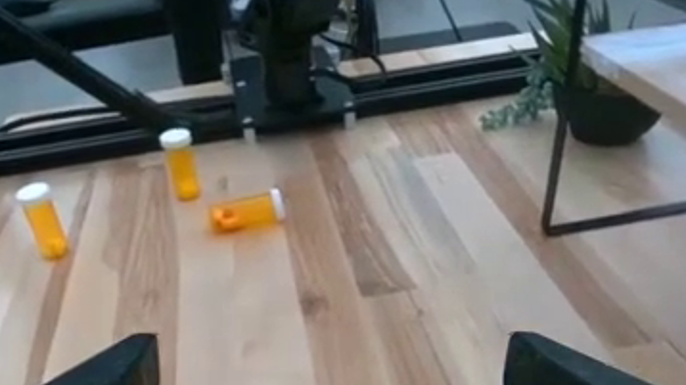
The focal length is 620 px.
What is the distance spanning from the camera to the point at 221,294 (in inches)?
17.73

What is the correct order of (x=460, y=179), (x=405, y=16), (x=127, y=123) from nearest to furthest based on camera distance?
(x=460, y=179), (x=127, y=123), (x=405, y=16)

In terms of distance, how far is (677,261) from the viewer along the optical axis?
17.87 inches

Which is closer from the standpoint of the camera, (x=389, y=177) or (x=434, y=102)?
(x=389, y=177)

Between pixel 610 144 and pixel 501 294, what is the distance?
9.54 inches

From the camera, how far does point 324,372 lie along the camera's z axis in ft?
1.239

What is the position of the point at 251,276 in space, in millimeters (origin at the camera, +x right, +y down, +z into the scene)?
(-70, 65, 465)

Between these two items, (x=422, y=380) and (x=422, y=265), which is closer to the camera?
(x=422, y=380)

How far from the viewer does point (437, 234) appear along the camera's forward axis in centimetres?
50.0

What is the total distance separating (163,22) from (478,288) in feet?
2.556

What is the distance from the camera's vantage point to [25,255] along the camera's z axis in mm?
510

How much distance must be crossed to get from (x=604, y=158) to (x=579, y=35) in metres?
0.208

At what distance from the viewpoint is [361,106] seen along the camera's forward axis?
27.31 inches

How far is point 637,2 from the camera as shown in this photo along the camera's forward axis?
1.361 feet

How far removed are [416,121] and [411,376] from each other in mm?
362

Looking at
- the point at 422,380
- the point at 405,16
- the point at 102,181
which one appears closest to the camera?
the point at 422,380

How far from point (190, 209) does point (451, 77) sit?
349mm

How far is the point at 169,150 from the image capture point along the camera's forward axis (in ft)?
1.798

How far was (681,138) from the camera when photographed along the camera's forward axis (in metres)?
0.609

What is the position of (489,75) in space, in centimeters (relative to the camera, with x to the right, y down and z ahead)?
(16.1, -12.9, 73.1)

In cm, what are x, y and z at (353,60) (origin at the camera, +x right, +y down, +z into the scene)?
(1.1, -16.9, 82.9)

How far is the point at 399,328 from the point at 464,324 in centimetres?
4.2

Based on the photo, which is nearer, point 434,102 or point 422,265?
point 422,265
